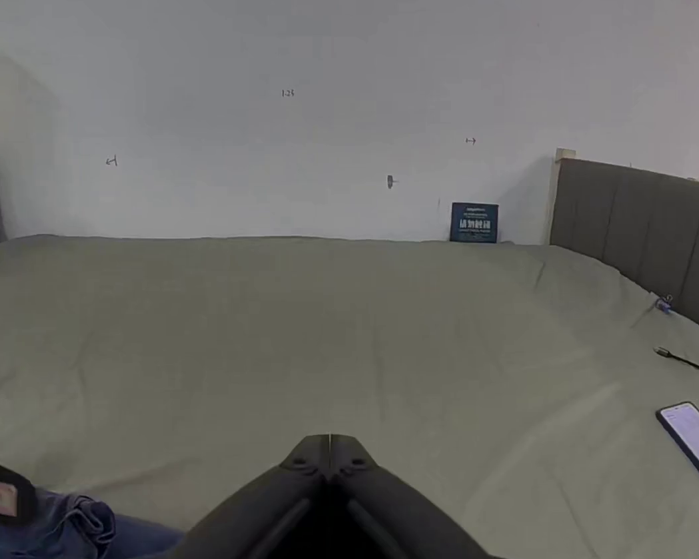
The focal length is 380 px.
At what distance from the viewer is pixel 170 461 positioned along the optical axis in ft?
1.087

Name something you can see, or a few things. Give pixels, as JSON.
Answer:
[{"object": "shirt", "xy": [80, 520]}]

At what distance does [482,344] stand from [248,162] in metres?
0.943

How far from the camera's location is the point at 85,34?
958mm

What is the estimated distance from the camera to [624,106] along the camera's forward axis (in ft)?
3.781

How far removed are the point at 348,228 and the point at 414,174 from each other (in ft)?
0.938

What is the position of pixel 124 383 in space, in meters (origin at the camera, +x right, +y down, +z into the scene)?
(-0.297, 0.140, 0.433)

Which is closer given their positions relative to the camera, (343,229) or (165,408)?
(165,408)

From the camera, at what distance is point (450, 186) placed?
124.0cm

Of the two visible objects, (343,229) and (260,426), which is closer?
(260,426)

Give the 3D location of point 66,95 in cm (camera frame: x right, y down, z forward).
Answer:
(-104.2, -67.9, 103.1)

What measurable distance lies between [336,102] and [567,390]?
1.041m

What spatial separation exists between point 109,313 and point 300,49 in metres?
0.963

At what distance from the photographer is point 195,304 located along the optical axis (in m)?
0.675

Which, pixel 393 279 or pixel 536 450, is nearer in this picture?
pixel 536 450

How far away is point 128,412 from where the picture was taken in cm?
38.5

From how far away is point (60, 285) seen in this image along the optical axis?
71.2cm

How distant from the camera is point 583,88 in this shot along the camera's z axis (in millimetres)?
1129
